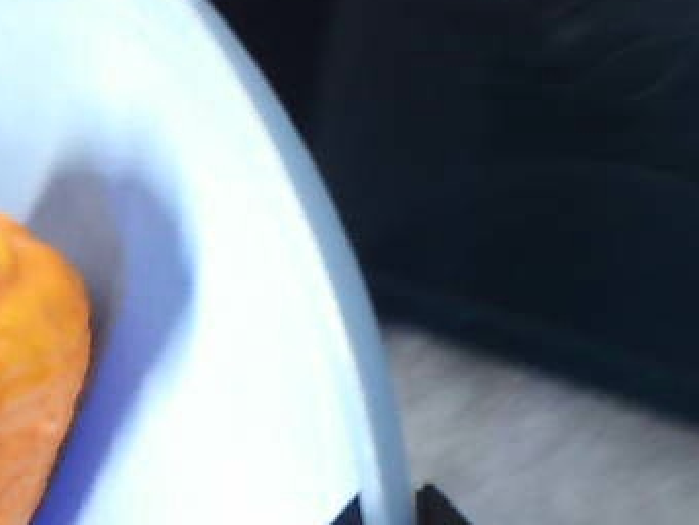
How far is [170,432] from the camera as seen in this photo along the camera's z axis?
15.8 cm

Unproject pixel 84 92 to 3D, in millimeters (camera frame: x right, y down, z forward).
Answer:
(-43, -28, 154)

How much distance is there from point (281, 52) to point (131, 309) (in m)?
0.133

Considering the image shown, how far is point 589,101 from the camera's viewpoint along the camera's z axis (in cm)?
21.4

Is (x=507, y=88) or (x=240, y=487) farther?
(x=507, y=88)

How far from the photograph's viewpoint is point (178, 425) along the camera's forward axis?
156 mm

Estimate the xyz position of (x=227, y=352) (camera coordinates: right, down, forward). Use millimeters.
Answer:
(-19, 14, 145)

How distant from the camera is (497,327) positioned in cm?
22.2

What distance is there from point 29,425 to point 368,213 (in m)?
0.114

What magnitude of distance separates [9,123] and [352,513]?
102 mm

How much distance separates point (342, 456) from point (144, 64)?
66mm

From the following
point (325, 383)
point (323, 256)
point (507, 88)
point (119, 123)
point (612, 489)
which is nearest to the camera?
point (323, 256)

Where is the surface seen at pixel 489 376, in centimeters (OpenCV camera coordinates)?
(3.5, 2.8, 22.6)

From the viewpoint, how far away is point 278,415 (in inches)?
5.45

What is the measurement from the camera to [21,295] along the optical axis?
152mm

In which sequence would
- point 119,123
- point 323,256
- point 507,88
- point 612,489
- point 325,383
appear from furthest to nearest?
point 507,88 > point 612,489 > point 119,123 > point 325,383 > point 323,256

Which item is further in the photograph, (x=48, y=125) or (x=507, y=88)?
(x=507, y=88)

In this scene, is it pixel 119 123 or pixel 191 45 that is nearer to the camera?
pixel 191 45

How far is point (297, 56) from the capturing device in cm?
26.8

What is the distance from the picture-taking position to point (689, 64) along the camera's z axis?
201 mm

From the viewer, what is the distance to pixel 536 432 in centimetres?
21.7

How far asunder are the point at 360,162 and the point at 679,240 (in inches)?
3.52

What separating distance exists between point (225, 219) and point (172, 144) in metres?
0.015
